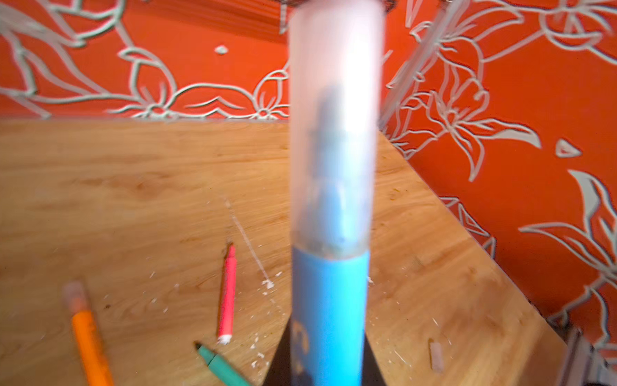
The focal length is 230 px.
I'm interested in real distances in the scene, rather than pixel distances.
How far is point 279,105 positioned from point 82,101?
1.253 ft

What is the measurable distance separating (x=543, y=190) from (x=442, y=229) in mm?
245

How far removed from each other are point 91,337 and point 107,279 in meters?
0.06

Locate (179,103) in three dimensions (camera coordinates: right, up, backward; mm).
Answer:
(-271, 178, -501)

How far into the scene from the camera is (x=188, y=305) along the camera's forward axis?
0.30 m

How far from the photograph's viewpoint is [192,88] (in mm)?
492

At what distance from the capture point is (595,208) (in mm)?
469

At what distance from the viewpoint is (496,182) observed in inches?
23.78

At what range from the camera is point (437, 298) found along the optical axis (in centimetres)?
43.7

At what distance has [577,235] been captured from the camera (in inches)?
19.55

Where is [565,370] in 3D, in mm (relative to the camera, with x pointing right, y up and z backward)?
(493, -318, -433)

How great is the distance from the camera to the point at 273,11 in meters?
0.46

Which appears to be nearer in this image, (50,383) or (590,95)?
(50,383)

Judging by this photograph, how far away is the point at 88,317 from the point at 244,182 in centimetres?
26.3

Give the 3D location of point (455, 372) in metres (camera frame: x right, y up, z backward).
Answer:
(0.230, -0.261, -0.360)

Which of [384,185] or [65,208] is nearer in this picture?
[65,208]

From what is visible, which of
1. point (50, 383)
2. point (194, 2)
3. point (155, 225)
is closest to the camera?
point (50, 383)

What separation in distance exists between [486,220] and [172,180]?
77.2cm

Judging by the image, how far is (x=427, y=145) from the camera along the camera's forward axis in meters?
0.74

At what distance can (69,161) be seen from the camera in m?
0.36

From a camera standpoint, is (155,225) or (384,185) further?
(384,185)

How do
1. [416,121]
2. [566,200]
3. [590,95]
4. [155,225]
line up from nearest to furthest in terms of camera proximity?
1. [155,225]
2. [590,95]
3. [566,200]
4. [416,121]

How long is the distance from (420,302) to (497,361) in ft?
0.50
